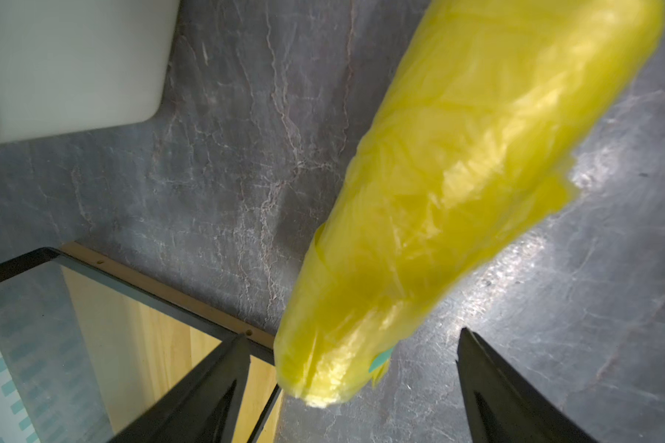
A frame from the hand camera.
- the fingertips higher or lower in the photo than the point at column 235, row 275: lower
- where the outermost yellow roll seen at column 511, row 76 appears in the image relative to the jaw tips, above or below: above
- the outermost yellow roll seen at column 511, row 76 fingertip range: 10 centimetres
